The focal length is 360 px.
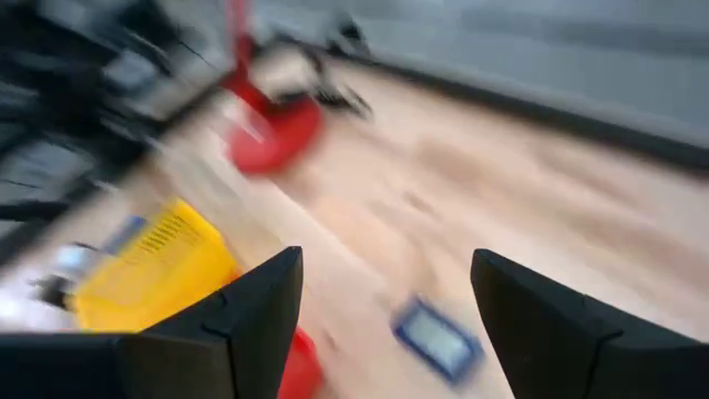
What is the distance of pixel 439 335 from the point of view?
0.898 feet

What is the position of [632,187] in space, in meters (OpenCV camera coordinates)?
(0.235, -0.013, 0.303)

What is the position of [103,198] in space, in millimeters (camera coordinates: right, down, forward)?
(-419, -6, 598)

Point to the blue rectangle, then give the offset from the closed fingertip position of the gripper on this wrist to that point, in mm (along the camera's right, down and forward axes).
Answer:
[435,339], offset (51, 85, 164)

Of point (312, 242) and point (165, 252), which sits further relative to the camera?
point (165, 252)

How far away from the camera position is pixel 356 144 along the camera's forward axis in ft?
1.508

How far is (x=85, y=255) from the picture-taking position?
0.496 metres

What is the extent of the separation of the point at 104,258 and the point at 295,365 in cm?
36.9

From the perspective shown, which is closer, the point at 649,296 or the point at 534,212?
the point at 649,296

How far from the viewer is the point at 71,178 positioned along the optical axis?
0.636m

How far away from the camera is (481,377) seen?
25.8 centimetres

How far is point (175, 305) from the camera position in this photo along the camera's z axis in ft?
1.156

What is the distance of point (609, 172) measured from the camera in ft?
1.043

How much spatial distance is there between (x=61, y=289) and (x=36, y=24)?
0.315m

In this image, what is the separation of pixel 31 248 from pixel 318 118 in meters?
0.519

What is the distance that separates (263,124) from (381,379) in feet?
1.226

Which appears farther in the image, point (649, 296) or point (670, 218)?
point (670, 218)

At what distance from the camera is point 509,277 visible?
0.085 m
